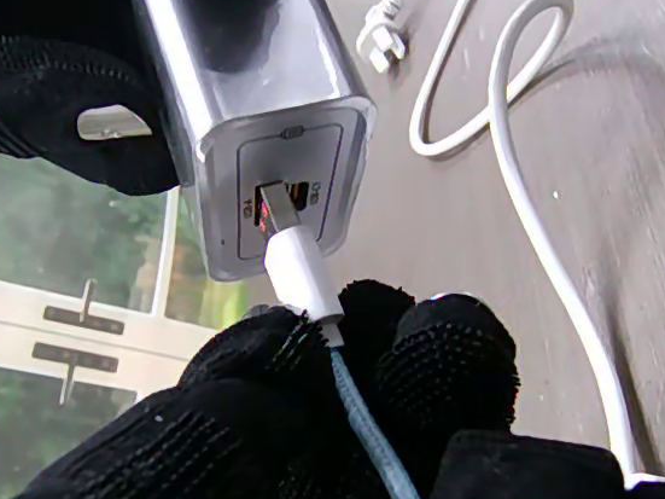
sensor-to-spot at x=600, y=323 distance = 22.0 cm
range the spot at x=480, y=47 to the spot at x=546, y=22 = 5.3 cm
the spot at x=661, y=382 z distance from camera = 19.2 cm
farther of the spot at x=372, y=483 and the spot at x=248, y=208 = the spot at x=248, y=208
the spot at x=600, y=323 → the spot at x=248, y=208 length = 14.1 cm
